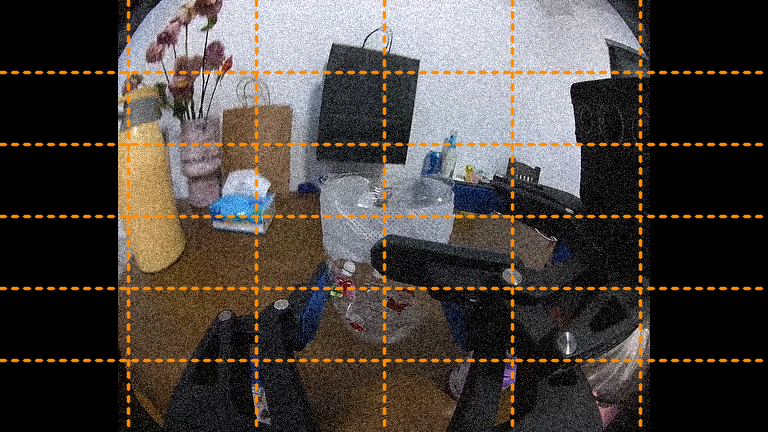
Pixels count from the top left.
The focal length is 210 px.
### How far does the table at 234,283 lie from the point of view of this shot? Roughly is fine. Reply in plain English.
Measured from the camera, the table at 234,283 is 0.24 m away.

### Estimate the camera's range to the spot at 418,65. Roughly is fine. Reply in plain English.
The camera depth at the spot at 418,65 is 0.46 m.

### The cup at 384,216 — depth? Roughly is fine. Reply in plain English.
The cup at 384,216 lies at roughly 0.08 m from the camera.

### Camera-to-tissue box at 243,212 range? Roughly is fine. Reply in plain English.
Along the camera's viewing axis, the tissue box at 243,212 is 0.34 m out.

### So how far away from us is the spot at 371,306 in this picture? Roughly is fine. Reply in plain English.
The spot at 371,306 is at a depth of 0.09 m.

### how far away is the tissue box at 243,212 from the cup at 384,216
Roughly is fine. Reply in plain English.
Between the cup at 384,216 and the tissue box at 243,212, the distance is 0.38 m.

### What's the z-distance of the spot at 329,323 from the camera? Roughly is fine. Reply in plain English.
The camera is separated from the spot at 329,323 by 0.23 m.

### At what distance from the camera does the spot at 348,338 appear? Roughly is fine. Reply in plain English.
From the lens, the spot at 348,338 is about 0.21 m away.

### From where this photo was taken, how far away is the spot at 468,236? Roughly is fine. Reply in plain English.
The spot at 468,236 appears at a camera distance of 0.51 m.

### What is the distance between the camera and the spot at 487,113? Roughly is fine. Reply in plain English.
In this image, the depth of the spot at 487,113 is roughly 0.80 m.

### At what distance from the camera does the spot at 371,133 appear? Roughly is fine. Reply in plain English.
Relative to the camera, the spot at 371,133 sits at a depth of 0.51 m.

